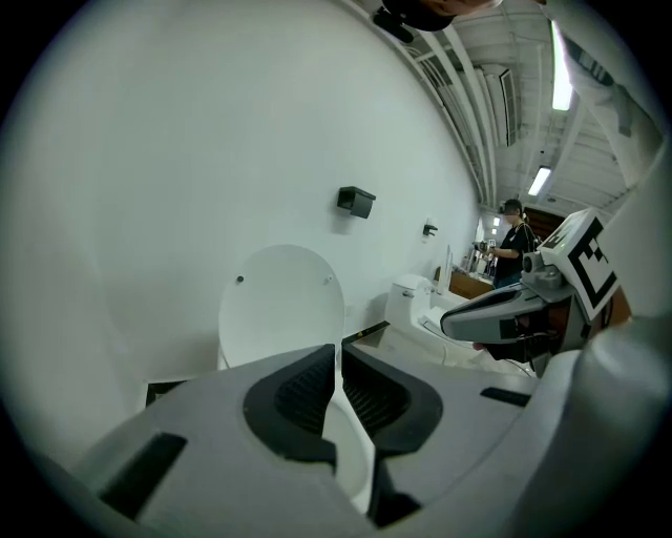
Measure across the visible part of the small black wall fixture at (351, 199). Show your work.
Physical size ≈ 17.0 cm
Opposite edges: (339, 194), (370, 208)
Size in pixels = √((370 - 339)² + (208 - 194)²) = 34 px
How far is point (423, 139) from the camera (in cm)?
108.0
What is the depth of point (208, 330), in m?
0.561
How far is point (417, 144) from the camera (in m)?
1.042
